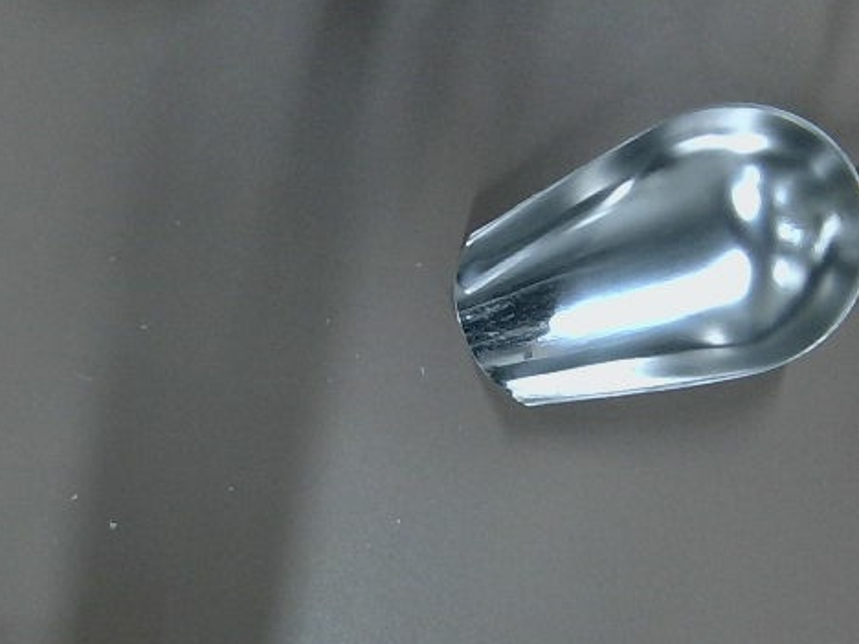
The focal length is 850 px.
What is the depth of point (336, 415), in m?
0.343
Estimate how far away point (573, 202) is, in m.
0.314
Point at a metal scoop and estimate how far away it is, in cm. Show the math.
Position in the image: (696, 255)
Opposite edges: (702, 110), (749, 372)
Apparent size = sqrt((749 - 702)**2 + (372 - 110)**2) = 266 px
True size ~ 9.5 cm
Distance = focal length * true size / apparent size = 850 * 9.5 / 266 = 30.4 cm
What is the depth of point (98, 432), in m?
0.345
